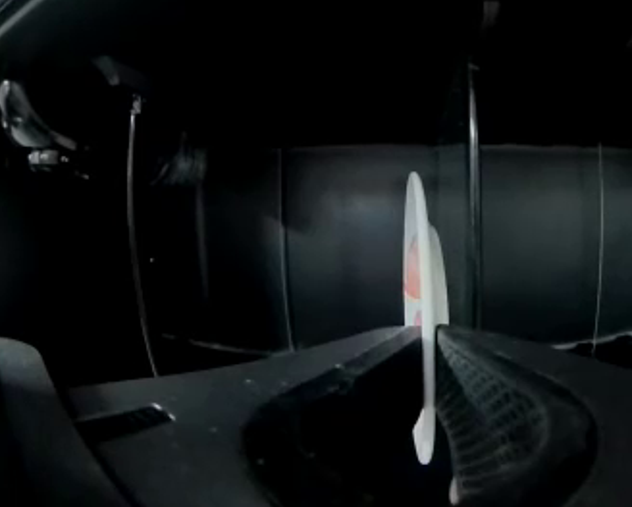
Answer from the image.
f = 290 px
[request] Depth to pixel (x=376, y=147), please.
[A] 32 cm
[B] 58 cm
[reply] A
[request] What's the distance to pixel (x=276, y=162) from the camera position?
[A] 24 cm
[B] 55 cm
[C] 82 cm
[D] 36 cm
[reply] D
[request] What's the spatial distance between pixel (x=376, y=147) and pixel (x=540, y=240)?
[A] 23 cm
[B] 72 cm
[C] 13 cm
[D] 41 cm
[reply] A
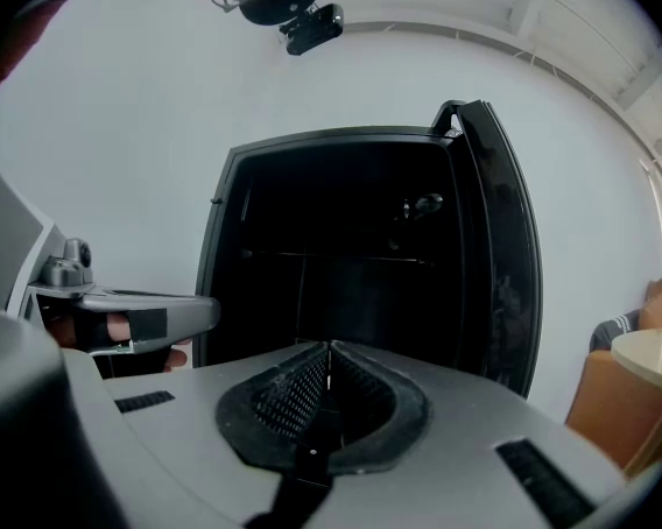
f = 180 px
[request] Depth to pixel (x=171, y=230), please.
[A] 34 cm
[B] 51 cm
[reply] B
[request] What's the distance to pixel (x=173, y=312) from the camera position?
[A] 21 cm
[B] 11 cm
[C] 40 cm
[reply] B
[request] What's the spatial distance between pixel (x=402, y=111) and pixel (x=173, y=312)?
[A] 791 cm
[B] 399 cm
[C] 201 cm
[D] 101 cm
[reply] D
